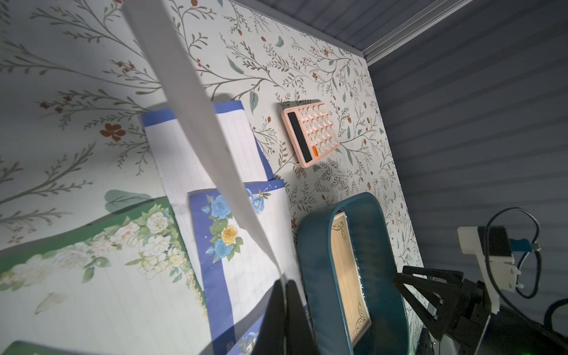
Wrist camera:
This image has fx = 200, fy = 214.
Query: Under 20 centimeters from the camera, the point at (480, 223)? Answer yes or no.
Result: no
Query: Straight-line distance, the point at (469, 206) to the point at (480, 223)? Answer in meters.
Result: 0.051
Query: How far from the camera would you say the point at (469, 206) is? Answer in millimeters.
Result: 574
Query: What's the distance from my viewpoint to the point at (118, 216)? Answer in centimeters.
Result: 15.2
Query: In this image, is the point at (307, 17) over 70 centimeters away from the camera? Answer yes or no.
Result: no
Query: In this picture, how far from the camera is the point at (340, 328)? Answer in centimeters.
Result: 22.4
